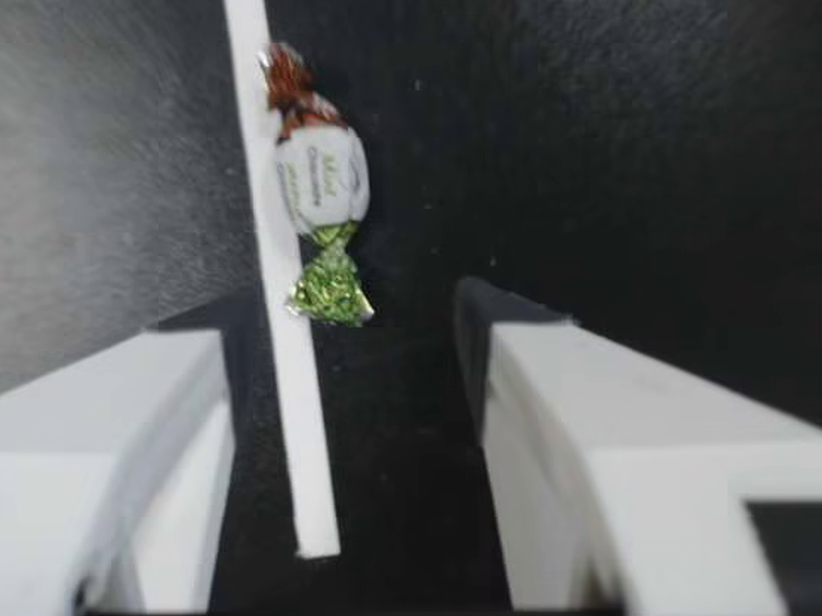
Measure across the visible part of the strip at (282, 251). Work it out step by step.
True size: about 1.0 cm
Endpoints: (257, 255), (300, 249)
Apparent size = sqrt((300 - 257)^2 + (255 - 249)^2) = 43 px
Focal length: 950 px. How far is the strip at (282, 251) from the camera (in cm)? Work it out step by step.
Distance from the camera = focal length * true size / apparent size = 950 * 1.0 / 43 = 22.1 cm
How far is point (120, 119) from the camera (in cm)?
22.8
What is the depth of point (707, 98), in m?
0.218
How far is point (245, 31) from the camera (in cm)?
22.5
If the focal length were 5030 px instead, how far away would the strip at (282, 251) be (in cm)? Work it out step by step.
Distance from the camera = focal length * true size / apparent size = 5030 * 1.0 / 43 = 117.0 cm
